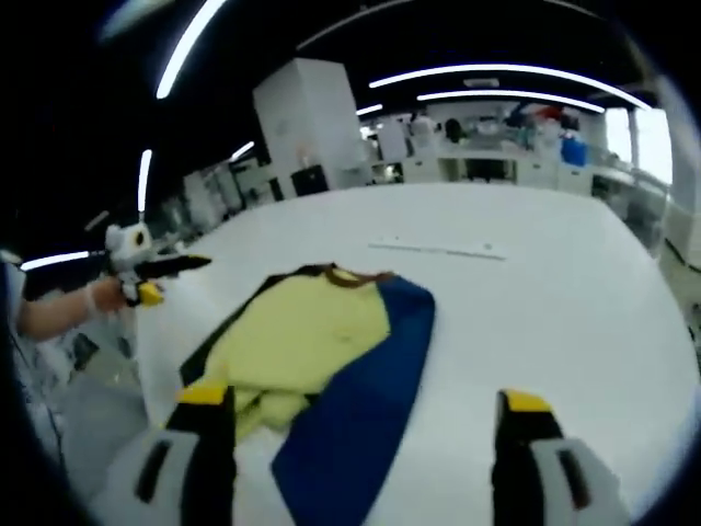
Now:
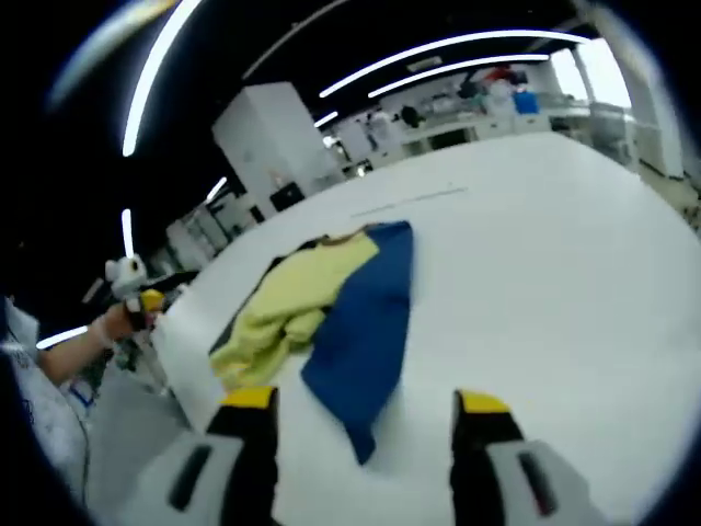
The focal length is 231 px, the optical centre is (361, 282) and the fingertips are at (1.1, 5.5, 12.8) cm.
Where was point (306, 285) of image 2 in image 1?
[295, 338]
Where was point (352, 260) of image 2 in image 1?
[355, 326]
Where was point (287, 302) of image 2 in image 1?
[269, 366]
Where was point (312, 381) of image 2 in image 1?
[281, 479]
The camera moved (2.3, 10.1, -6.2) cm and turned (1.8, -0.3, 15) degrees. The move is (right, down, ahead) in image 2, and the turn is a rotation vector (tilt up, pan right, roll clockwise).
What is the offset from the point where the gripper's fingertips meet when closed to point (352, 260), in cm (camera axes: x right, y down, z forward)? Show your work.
Match in image 1: (355, 326)
Lens distortion: small
Corrected for the turn = (355, 326) rotated by (-1.8, 0.3, -15) degrees = (369, 333)
Shift in y = 333 - 260 = 73 px
Pixels from centre = 333 - 282 = 51 px
Depth = (focal length * move down - pixels from centre * move ahead) / shift = (231 * 10.1 - 51 * (-6.2)) / 73 = (2333.1 - (-316.2)) / 73 = 2649.3 / 73 = 36.3 cm
Right of the camera = (x - centre x) * depth / focal length = (352 - 361) * 36.3 / 231 = -1.4 cm
Down from the camera = (y - centre y) * depth / focal length = (260 - 282) * 36.3 / 231 = -3.5 cm
Offset = (right, down, depth) - fingertips = (-1.4, -3.5, 36.3) - (1.1, 5.5, 12.8) = (-2.5, -9.0, 23.5) cm
Between the fingers? no
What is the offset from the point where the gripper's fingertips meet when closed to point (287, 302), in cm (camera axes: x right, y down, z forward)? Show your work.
Match in image 1: (269, 366)
Lens distortion: too large to triangulate
Estimated depth: about 29.5 cm
Right of the camera: about -9.8 cm
Down from the camera: about 2.7 cm
Offset = (right, down, depth) - fingertips = (-9.8, 2.7, 29.5) - (1.1, 5.5, 12.8) = (-10.9, -2.8, 16.7) cm
Between the fingers? no
